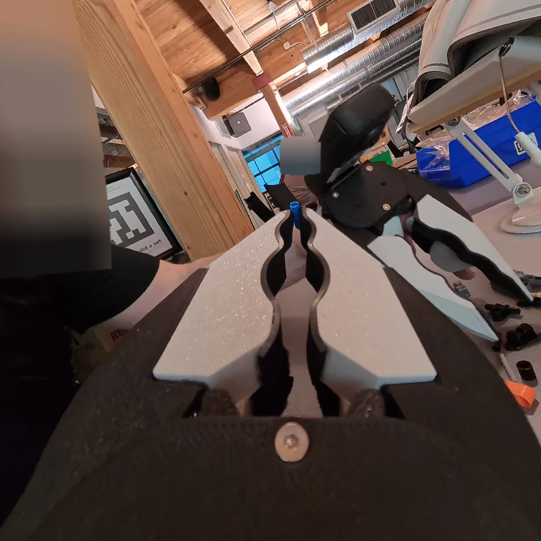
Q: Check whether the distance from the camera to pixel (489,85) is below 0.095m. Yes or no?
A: No
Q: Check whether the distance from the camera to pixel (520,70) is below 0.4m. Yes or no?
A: Yes
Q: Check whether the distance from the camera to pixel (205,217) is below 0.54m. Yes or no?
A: No
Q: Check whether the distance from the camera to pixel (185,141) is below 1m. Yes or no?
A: Yes
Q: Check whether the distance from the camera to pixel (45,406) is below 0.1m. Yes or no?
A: No
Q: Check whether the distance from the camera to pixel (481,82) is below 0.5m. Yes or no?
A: Yes
